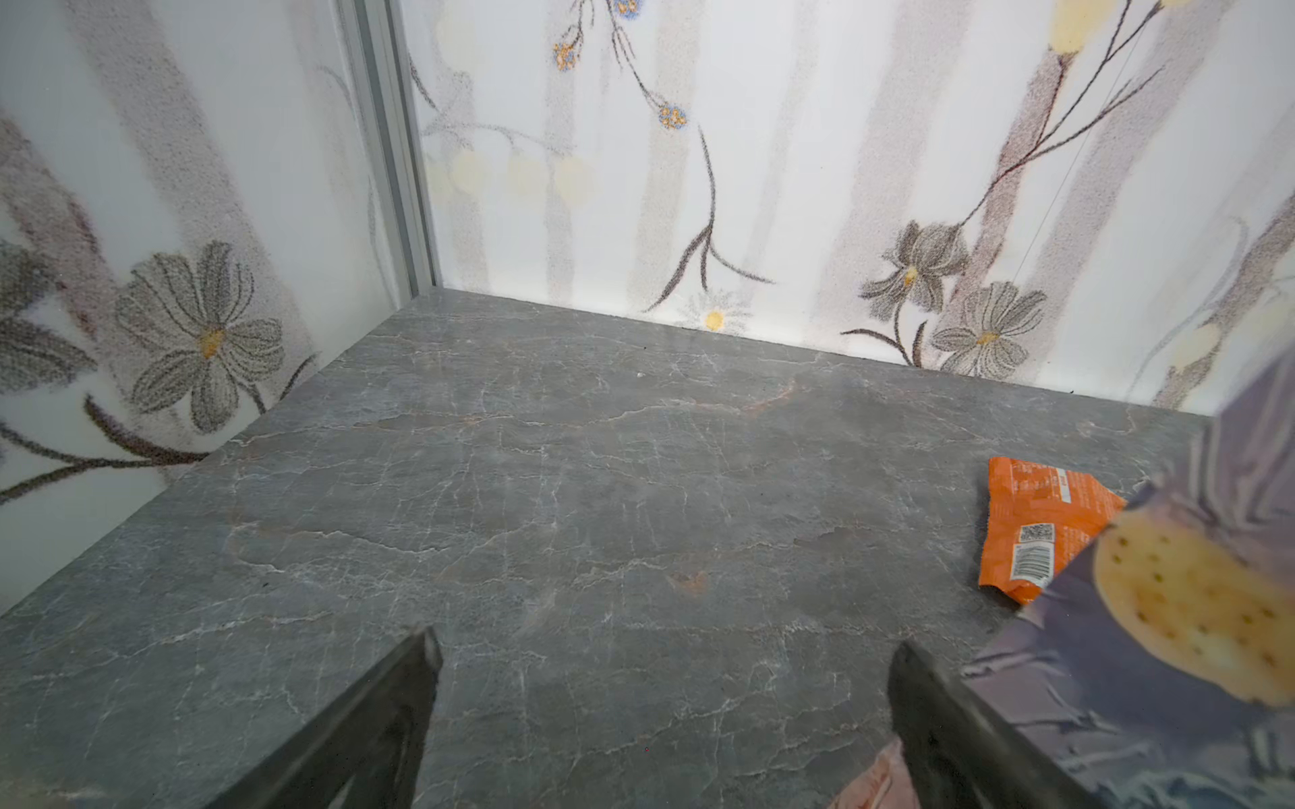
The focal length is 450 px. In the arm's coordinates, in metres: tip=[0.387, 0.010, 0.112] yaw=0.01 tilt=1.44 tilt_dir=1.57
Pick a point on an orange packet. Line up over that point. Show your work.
Orange packet: at (1049, 503)
Where the gripper would land: below the image
Gap right in the image ≈ 0.241 m
Gap up in the image ≈ 0.138 m
Image right, in the arm's axes = (cos(yaw), sin(yaw)) = (cos(0.01), sin(0.01)) = (1.000, 0.010)
Image up, in the arm's axes = (-sin(yaw), cos(yaw)) = (-0.010, 1.000)
Move = gap right × image right + gap up × image up = 0.241 × (1.000, 0.010) + 0.138 × (-0.010, 1.000) = (0.240, 0.140) m
Goal = tip + move = (0.387, 0.010) + (0.240, 0.140) = (0.627, 0.150) m
Length of the move = √(0.240² + 0.140²) = 0.278 m
Lined up already (within 0.02 m)? 0.278 ≥ 0.02, so no
